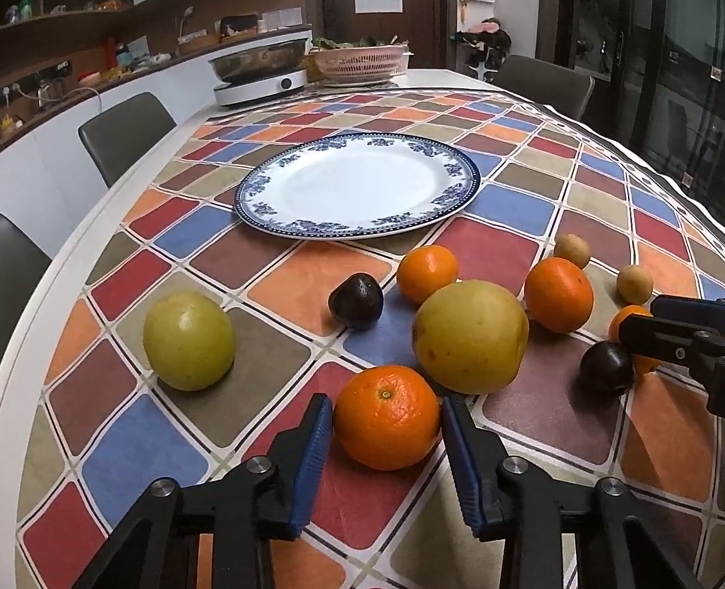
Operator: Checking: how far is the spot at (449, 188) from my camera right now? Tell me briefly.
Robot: It's roughly 262 millimetres from the lens.
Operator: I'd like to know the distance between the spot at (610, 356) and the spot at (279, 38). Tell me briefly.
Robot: About 2081 millimetres, straight-line.
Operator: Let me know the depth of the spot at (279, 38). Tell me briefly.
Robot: 1450 millimetres from the camera.
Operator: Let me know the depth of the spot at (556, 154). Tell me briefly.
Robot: 358 millimetres from the camera.
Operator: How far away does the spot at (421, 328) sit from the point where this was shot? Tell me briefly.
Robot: The depth is 130 millimetres.
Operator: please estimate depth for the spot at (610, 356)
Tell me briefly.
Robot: I'd estimate 122 millimetres.
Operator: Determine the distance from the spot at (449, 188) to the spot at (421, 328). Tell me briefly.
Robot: Somewhere around 174 millimetres.
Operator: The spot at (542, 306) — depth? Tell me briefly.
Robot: I'd say 148 millimetres.
